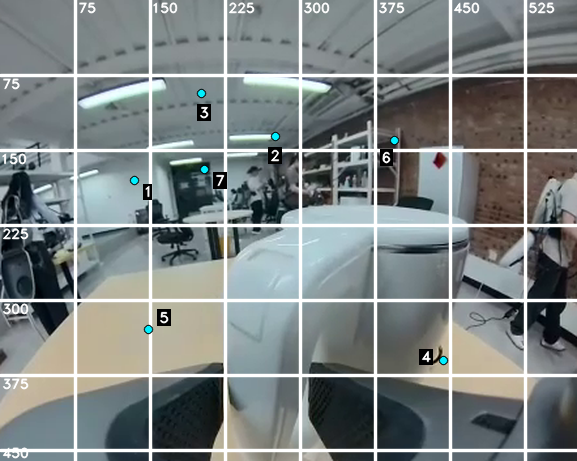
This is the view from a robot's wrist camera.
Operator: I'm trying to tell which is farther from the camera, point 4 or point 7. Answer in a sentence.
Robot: Ranking point 4 and point 7 by depth, the farther comes out as point 7.
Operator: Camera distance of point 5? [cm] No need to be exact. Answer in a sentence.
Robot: The picture puts point 5 at a depth of 36 centimeters.
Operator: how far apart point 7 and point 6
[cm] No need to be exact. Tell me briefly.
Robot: Straight-line distance, point 7 to point 6: 490 centimeters.
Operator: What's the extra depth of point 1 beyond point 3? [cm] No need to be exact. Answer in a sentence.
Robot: Point 1 is farther from the camera than point 3 by 198 centimeters.
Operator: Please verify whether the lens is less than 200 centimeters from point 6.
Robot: no
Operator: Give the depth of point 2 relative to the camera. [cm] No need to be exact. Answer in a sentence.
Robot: The distance between the lens and point 2 is 578 centimeters.
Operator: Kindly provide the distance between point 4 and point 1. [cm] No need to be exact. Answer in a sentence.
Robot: distance from point 4 to point 1 is roughly 715 centimeters
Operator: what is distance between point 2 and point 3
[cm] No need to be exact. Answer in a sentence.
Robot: As the crow flies, point 2 to point 3 is 292 centimeters.
